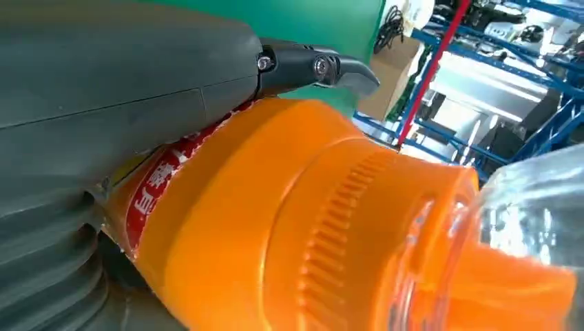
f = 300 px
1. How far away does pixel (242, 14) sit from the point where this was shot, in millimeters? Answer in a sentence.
The distance between the lens and pixel (242, 14) is 326 mm.
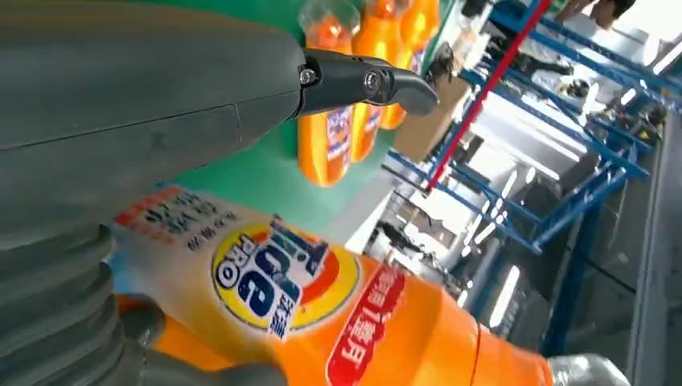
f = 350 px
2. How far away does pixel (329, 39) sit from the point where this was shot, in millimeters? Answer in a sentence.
The distance between the lens and pixel (329, 39) is 328 mm.
